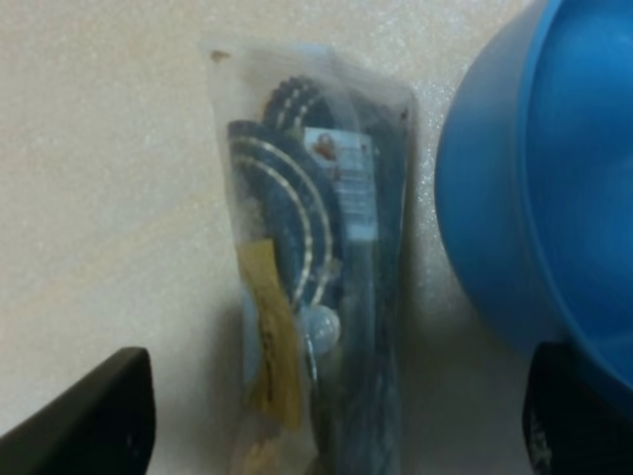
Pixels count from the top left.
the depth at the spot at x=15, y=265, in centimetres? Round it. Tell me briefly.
The spot at x=15, y=265 sits 13 centimetres from the camera.
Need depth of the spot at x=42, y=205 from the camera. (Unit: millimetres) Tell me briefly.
The estimated depth of the spot at x=42, y=205 from the camera is 131 millimetres.
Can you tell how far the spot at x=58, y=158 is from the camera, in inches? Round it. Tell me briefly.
From the lens, the spot at x=58, y=158 is about 5 inches away.
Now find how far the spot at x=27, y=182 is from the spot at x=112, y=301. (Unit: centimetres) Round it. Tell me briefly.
distance from the spot at x=112, y=301 to the spot at x=27, y=182 is roughly 3 centimetres
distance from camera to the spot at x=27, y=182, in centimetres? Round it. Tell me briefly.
The spot at x=27, y=182 appears at a camera distance of 13 centimetres.
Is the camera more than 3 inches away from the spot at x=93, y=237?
yep
